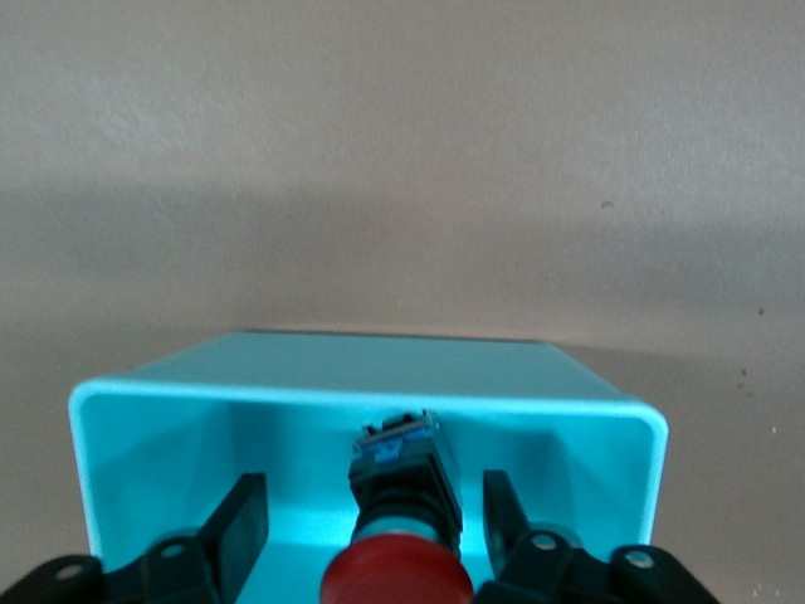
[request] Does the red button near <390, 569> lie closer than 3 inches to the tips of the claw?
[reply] Yes.
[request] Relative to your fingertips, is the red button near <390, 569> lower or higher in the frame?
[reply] Lower.
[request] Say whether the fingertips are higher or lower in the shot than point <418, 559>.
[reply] Higher.
